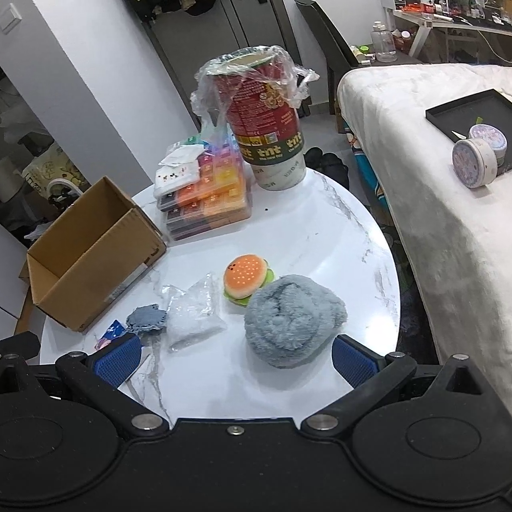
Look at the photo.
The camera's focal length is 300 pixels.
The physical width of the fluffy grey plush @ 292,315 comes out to 9.0 centimeters.
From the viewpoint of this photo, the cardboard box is 36.7 centimeters away.
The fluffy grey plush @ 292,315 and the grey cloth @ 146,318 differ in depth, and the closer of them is the fluffy grey plush.
